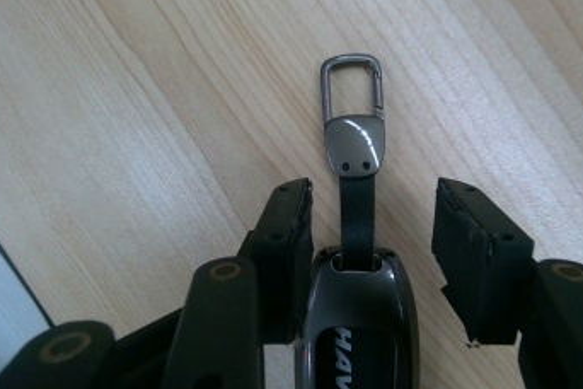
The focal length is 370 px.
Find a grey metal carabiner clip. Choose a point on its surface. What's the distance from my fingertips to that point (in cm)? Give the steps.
Where the fingertips would meet: at (371, 209), depth ≈ 11.2 cm
Grey metal carabiner clip: at (353, 132), depth ≈ 12.5 cm
Forward = object depth - fingertip depth = 12.5 - 11.2 = 1.3 cm
Right of the fingertips ≈ -0.5 cm
Down from the fingertips ≈ -2.5 cm
Straight-line distance = sqrt(forward^2 + right^2 + down^2) = sqrt(1.3^2 + (-0.5)^2 + (-2.5)^2) = 2.9 cm
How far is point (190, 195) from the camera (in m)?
0.139
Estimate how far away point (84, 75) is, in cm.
14.0
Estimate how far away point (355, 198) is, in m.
0.125
